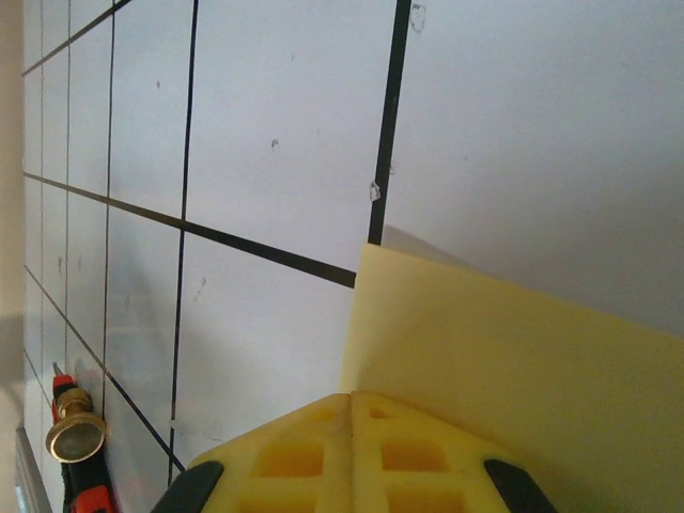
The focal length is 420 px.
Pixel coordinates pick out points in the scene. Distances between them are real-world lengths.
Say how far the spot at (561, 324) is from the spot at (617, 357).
0.9 cm
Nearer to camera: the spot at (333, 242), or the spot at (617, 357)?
the spot at (617, 357)
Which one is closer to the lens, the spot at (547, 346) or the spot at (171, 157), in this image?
the spot at (547, 346)
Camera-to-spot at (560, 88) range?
6.5 cm
